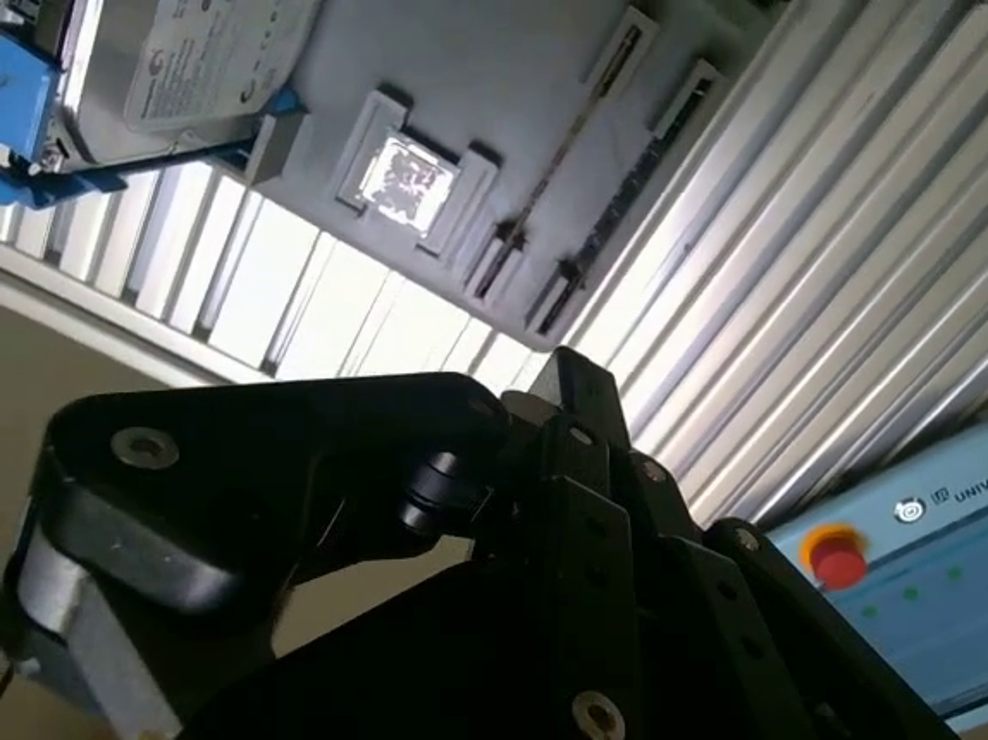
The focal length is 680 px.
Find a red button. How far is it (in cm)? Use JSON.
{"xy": [839, 567], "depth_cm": 38.0}
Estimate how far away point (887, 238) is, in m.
0.343
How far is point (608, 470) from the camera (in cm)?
11.4
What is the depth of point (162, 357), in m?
0.381
